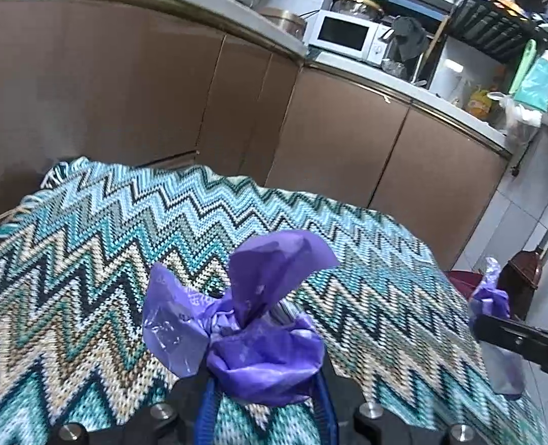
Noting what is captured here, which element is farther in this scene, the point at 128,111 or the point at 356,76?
the point at 356,76

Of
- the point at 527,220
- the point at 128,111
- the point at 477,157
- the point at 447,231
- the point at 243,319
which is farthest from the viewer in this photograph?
the point at 447,231

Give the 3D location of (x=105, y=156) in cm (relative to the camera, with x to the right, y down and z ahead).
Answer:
(-28.7, -12.4, 47.5)

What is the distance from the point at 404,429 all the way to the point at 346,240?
37.1cm

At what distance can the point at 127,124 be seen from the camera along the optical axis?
0.492 m

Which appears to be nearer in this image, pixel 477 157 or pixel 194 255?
pixel 194 255

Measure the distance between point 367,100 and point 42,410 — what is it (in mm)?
1246

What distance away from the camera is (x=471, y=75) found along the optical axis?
4.291 ft

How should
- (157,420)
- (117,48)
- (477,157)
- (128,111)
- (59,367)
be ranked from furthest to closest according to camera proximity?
(477,157) → (128,111) → (117,48) → (59,367) → (157,420)

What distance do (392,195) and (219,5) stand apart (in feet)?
3.096

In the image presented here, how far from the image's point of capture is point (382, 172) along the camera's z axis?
1.178 m

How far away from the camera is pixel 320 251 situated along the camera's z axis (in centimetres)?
9.7

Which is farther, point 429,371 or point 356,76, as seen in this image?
point 356,76

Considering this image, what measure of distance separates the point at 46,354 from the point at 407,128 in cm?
122.7

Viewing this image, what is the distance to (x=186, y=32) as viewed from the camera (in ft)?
1.665

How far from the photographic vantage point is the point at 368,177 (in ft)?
3.953

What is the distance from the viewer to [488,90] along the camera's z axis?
1234 mm

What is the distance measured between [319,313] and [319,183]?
3.462 feet

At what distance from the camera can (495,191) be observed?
1011mm

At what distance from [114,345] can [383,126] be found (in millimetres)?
1168

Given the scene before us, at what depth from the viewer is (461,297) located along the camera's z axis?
385 millimetres

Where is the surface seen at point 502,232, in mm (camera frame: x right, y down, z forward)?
(810, -1, 888)

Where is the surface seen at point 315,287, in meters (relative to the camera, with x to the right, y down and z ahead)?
(0.042, 0.066, 0.309)
